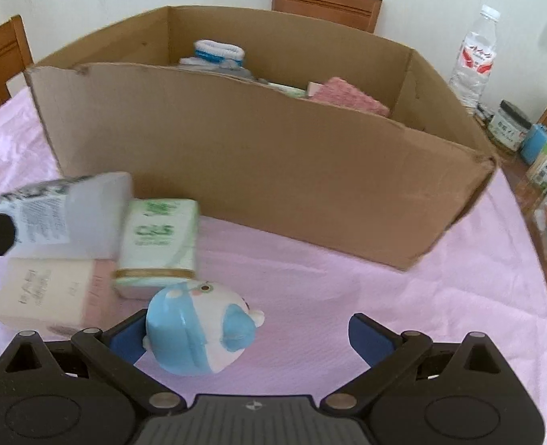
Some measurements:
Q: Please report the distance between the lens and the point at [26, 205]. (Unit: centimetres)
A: 11.8 centimetres
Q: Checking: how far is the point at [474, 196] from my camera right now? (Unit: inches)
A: 5.4 inches
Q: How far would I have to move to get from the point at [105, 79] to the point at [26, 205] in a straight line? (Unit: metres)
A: 0.079 metres
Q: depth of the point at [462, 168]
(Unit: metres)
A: 0.124 metres
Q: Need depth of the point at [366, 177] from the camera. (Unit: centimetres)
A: 14.4 centimetres
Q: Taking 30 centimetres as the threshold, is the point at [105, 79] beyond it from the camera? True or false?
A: false
